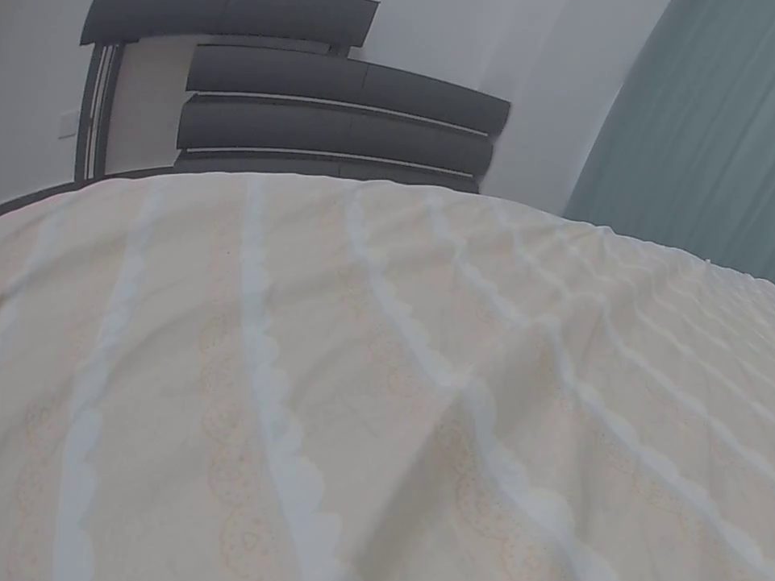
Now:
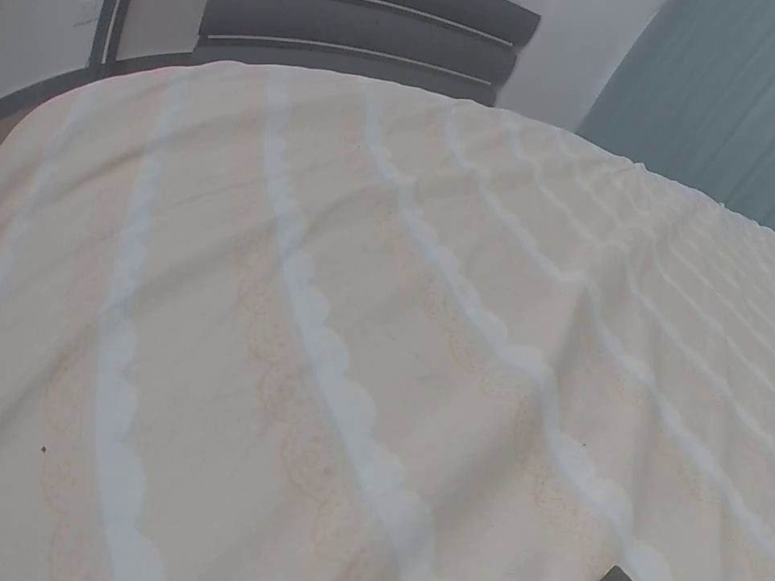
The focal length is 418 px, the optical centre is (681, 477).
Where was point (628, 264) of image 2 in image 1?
[564, 341]
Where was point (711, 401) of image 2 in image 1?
[680, 530]
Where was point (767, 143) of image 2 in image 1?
[753, 192]
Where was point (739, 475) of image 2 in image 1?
out of view
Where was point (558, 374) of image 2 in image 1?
[382, 556]
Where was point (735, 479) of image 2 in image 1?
out of view
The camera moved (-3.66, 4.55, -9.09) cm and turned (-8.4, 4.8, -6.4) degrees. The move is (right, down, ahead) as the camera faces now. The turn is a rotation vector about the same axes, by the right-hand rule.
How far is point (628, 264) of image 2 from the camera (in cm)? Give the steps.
In image 1: (564, 341)
Lens distortion: too large to triangulate
Estimated depth ≈ 31.2 cm
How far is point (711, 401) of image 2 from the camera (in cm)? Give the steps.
In image 1: (680, 530)
Lens distortion: small
With the camera's turn undone = (680, 530) rotated by (8.4, -4.8, 6.4) degrees = (643, 466)
Shift in x = 643 - 711 = -68 px
Pixels from centre = 643 - 681 = -38 px
Depth = (focal length × move right - pixels from centre × move ahead) / shift = (418 × (-3.66) - (-38) × (-9.09)) / (-68) = (-1529.88 - 345.42) / (-68) = -1875.3 / (-68) = 27.6 cm
